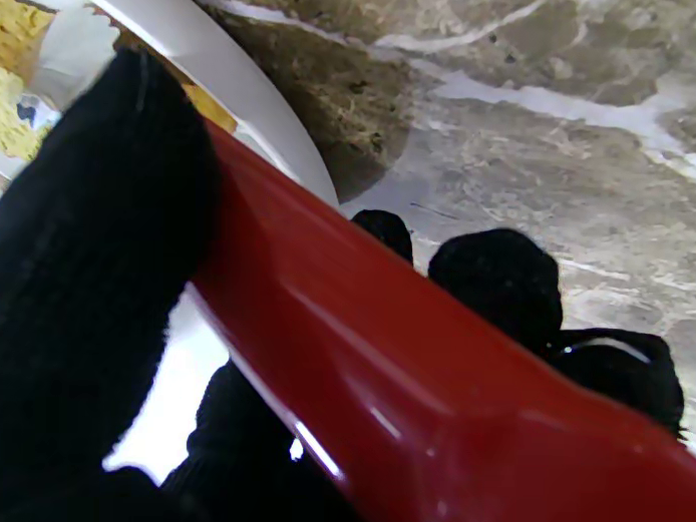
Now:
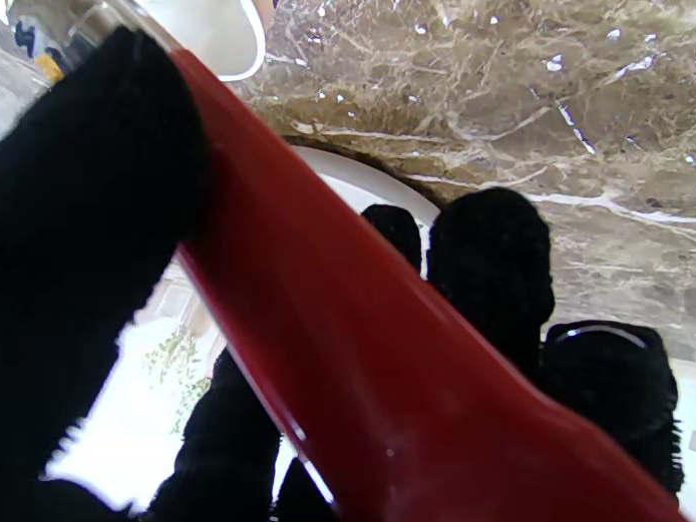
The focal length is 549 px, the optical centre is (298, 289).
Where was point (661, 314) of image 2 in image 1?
hidden
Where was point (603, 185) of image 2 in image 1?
[688, 76]
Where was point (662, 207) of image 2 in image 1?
out of view
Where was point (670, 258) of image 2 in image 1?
out of view
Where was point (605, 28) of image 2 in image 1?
out of view
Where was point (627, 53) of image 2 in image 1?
out of view
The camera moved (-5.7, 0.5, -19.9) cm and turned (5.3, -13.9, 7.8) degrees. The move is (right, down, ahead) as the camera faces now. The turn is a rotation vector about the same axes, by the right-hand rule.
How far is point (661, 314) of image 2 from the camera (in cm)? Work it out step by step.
In image 1: hidden, so can't triangulate
Estimated depth ≈ 42.1 cm
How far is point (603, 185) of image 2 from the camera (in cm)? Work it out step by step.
In image 1: (688, 76)
Lens distortion: small
Without the rotation = (688, 76) rotated by (-5.3, 13.9, -7.8) degrees = (872, 21)
Disparity in x = 872 − 603 = 269 px
Pixels from centre = 872 − 298 = 574 px
Depth = (focal length × move right − pixels from centre × move ahead) / disparity = (549 × (-5.7) − 574 × (-19.9)) / 269 = (-3129.3 − (-11422.6)) / 269 = 8293.3 / 269 = 30.8 cm
